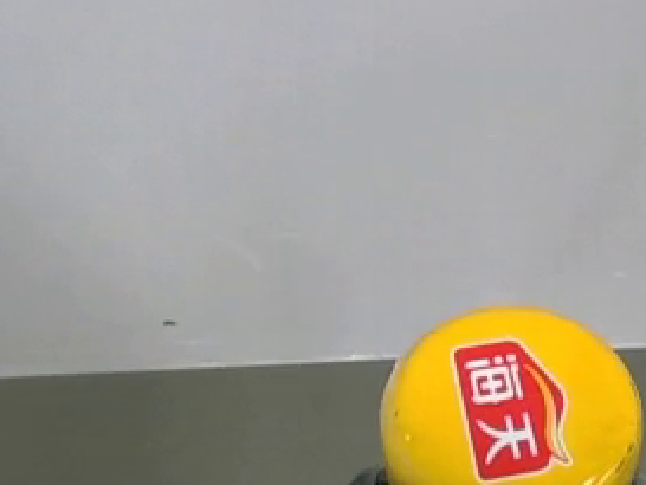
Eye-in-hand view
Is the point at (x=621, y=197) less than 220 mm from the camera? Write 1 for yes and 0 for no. 0
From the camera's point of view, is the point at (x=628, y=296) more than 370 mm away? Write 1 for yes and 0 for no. 1
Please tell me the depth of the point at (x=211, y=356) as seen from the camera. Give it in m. 0.498 m.
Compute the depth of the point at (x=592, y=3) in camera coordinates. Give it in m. 0.341 m.
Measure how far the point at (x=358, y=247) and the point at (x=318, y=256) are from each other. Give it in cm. 2.0 cm.
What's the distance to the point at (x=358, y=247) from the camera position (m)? 0.438 m.
